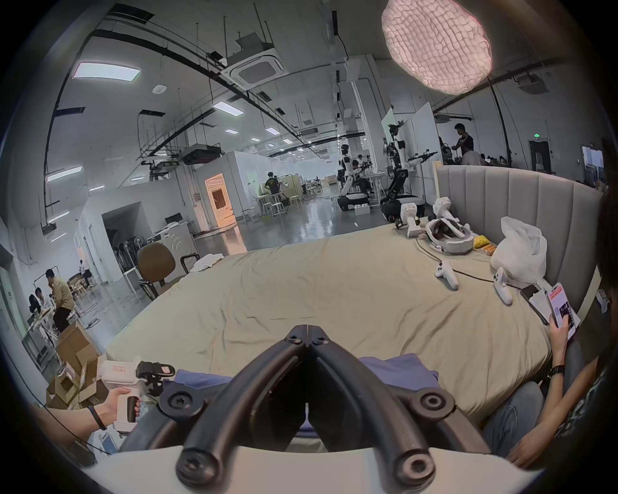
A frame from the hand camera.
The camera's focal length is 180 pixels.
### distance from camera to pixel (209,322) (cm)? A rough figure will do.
62

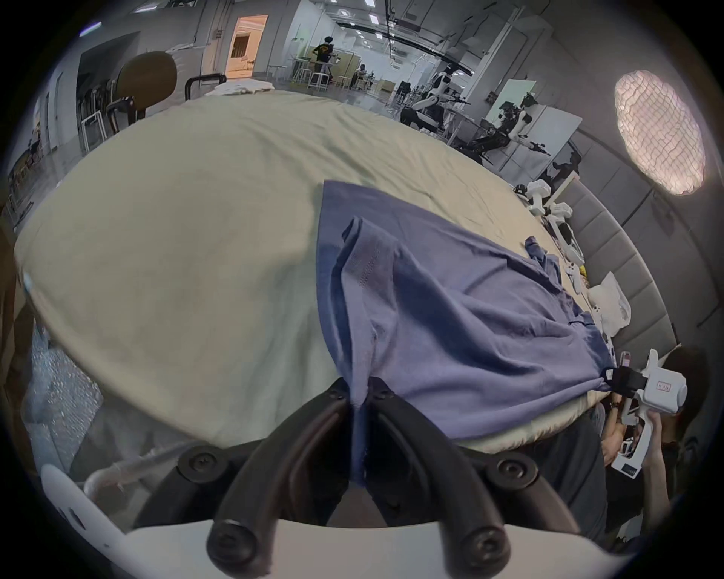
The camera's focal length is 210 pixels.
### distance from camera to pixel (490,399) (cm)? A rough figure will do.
16

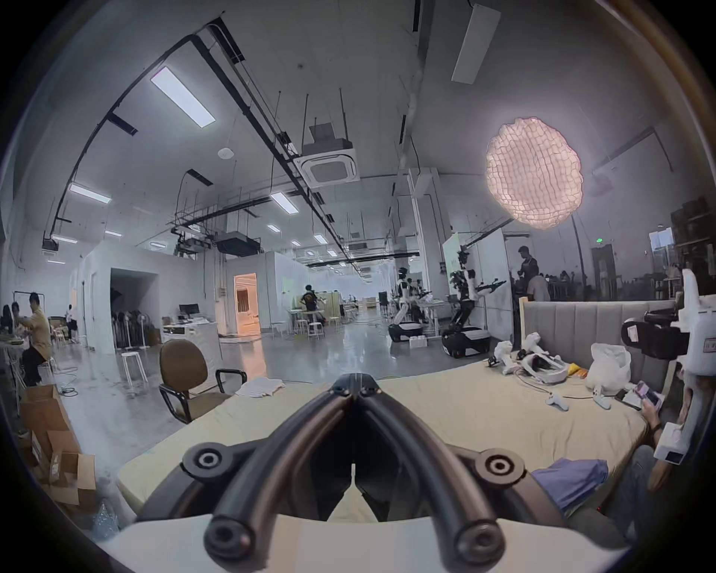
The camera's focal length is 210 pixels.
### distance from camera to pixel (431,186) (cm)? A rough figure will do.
626

